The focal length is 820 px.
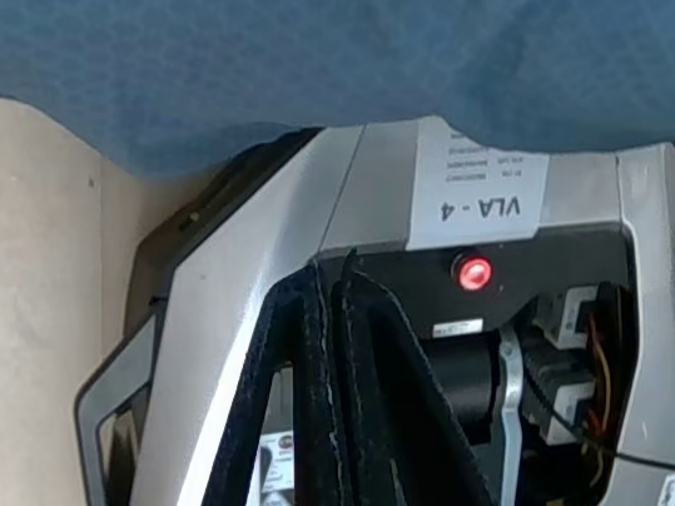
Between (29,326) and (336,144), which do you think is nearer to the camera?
(336,144)

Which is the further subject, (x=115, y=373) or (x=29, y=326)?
(x=29, y=326)

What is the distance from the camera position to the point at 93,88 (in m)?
0.21

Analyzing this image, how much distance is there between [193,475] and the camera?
1.911 ft

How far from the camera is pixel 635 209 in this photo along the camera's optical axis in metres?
0.63

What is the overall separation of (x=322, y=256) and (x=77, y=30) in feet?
1.25

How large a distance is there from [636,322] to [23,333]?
0.56 m

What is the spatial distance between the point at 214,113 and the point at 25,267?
58.5 cm

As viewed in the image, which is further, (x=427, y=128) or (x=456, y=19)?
(x=427, y=128)

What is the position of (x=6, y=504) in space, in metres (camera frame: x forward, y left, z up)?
(0.848, 0.366, -0.276)

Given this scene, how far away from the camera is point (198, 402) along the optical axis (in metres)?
0.58

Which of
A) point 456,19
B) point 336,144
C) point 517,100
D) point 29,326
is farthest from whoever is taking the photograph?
point 29,326

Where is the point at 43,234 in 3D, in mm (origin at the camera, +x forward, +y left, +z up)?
(749, 279, 18)

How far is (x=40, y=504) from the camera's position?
861 mm

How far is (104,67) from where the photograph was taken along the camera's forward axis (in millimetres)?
205

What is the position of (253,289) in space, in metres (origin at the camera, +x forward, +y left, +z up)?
(0.548, 0.058, -0.025)

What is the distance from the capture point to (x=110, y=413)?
1.954 ft

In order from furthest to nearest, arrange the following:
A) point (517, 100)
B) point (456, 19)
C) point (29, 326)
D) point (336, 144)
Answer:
point (29, 326)
point (336, 144)
point (517, 100)
point (456, 19)

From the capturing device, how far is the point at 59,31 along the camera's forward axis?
0.621 feet

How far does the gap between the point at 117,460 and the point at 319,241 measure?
25.9cm

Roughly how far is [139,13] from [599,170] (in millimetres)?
479

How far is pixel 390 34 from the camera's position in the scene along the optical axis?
20.7 centimetres

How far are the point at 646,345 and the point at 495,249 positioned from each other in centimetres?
18.5
